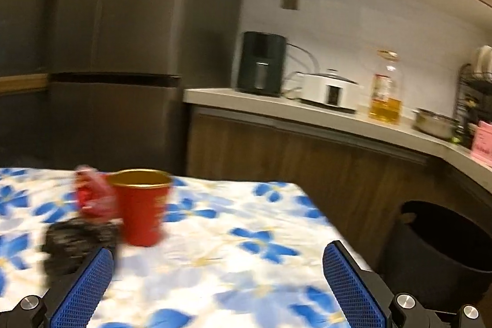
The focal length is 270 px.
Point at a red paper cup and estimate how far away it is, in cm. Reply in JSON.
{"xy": [141, 190], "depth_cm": 29.4}
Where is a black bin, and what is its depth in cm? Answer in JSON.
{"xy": [438, 258], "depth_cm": 23.7}
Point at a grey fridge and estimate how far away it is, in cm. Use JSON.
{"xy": [149, 1], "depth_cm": 77.9}
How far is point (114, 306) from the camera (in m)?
0.226
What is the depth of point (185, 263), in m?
0.303
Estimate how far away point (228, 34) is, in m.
1.231
